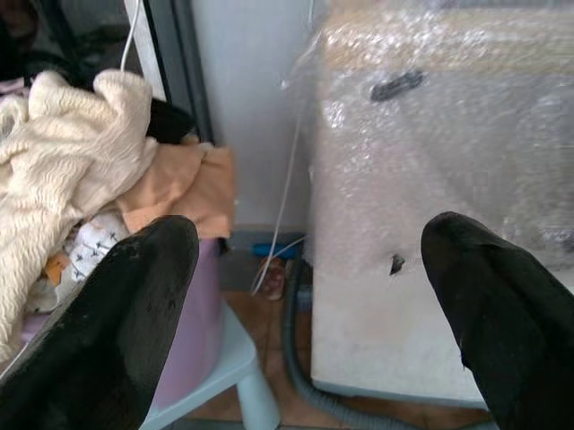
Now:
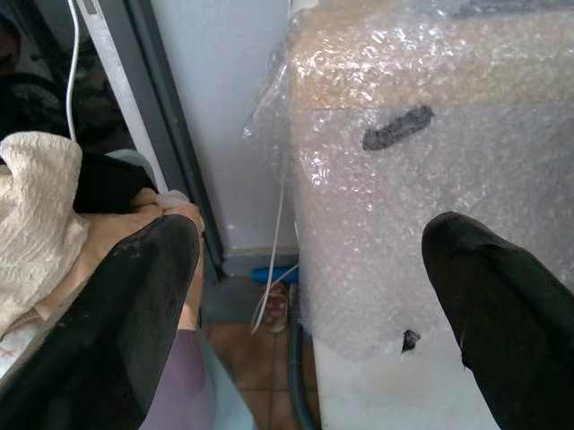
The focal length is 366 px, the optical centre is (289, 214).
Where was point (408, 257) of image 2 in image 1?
[398, 193]
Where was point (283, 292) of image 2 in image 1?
[281, 265]
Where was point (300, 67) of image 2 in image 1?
[330, 35]
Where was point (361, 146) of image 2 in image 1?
[370, 98]
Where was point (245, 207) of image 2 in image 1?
[252, 182]
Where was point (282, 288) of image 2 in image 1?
[280, 262]
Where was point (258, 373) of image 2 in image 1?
[254, 332]
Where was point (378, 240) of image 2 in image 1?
[376, 178]
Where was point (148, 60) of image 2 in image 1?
[180, 38]
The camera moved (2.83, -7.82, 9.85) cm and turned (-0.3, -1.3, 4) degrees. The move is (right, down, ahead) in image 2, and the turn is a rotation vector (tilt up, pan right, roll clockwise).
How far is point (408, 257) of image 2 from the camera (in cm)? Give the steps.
Match in image 1: (398, 193)
Lens distortion: small
With the camera's turn undone = (398, 193) rotated by (0.3, 1.3, -4) degrees = (405, 183)
Shift in y = 183 - 257 = -74 px
Pixels from centre = 183 - 214 = -31 px
Depth = (focal length * move down - pixels from centre * move ahead) / shift = (366 * (-7.82) - (-31) * 9.85) / (-74) = (-2862.12 - (-305.35)) / (-74) = -2556.77 / (-74) = 34.6 cm
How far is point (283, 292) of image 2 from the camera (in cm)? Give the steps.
Match in image 1: (281, 265)
Lens distortion: small
With the camera's turn undone = (281, 265) rotated by (0.3, 1.3, -4) degrees = (293, 263)
Shift in y = 263 - 292 = -29 px
Pixels from centre = 263 - 214 = 49 px
Depth = (focal length * move down - pixels from centre * move ahead) / shift = (366 * (-7.82) - 49 * 9.85) / (-29) = (-2862.12 - 482.65) / (-29) = -3344.77 / (-29) = 115.3 cm
